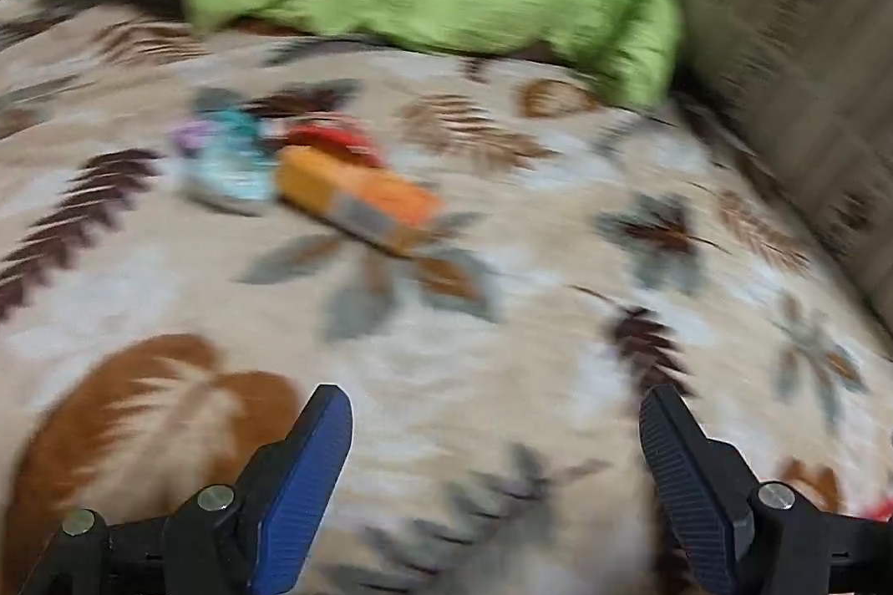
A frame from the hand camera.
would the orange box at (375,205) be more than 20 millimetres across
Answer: Yep
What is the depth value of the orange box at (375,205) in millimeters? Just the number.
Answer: 311
